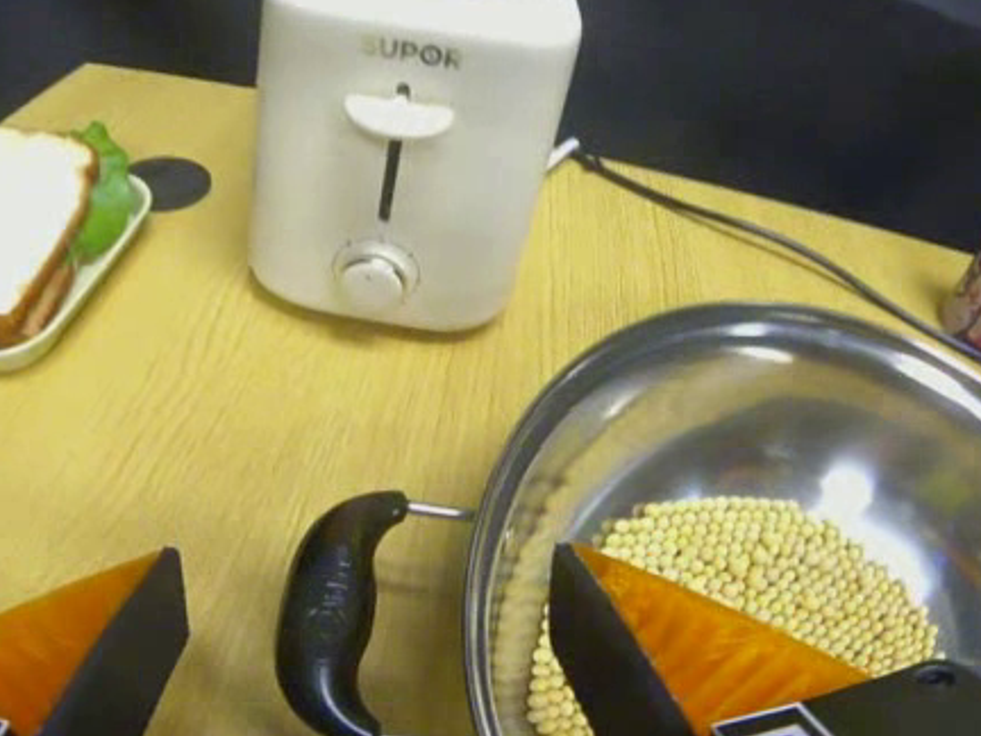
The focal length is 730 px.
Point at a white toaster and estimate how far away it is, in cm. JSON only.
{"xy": [418, 5], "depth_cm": 23.1}
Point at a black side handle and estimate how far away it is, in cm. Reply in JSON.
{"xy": [328, 596], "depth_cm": 14.0}
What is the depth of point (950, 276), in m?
0.42
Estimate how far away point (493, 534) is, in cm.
15.7
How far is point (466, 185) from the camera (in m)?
0.26
